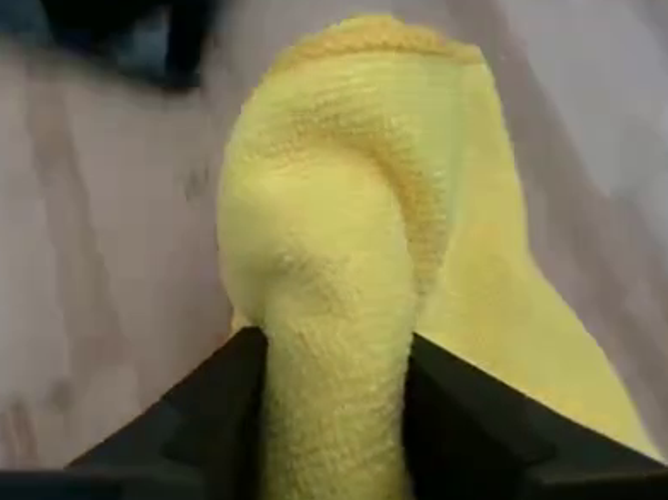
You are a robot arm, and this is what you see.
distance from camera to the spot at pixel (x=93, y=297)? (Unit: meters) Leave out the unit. 0.16
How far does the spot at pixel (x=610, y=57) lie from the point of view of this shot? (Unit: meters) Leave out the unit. 0.25
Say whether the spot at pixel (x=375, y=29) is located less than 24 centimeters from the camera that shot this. yes
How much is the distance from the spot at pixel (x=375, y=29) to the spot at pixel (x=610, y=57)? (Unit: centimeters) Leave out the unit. 18
